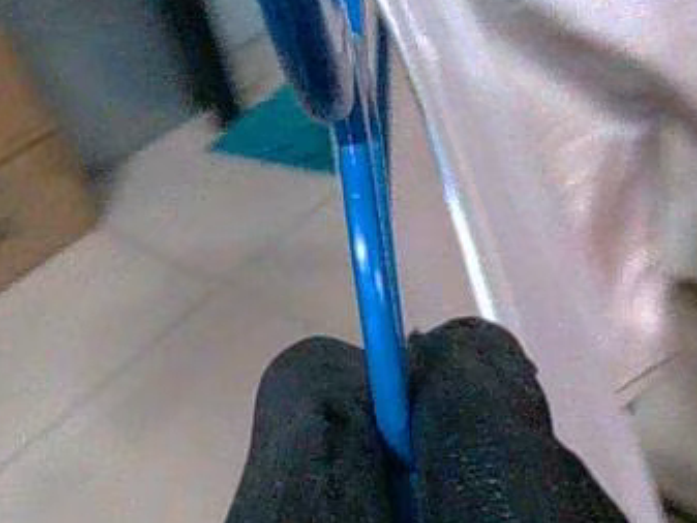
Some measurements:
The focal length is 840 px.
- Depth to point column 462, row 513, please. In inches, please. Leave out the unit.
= 2.5
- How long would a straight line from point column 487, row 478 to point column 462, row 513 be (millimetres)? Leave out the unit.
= 4
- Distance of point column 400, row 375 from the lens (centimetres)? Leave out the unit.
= 8.2
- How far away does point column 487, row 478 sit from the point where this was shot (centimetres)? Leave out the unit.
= 6.6
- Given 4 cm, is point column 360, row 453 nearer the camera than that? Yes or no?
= No.
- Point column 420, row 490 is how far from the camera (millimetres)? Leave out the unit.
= 69
